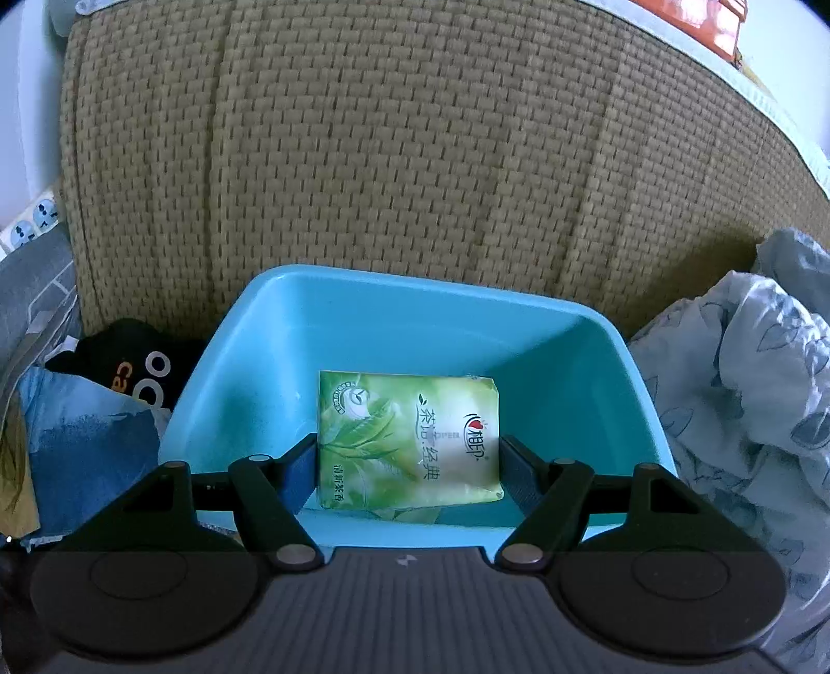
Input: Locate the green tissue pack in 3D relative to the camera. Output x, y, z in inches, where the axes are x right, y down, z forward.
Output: (-0.1, 1.2, 5.0)
